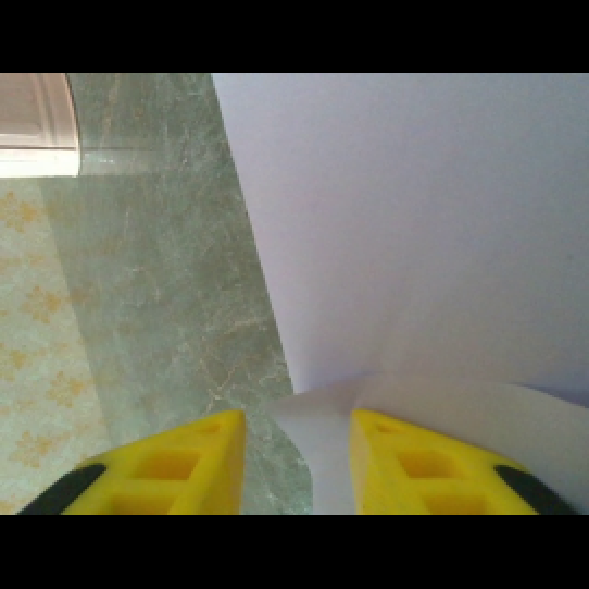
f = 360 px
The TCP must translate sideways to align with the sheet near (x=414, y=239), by 23 mm to the right.
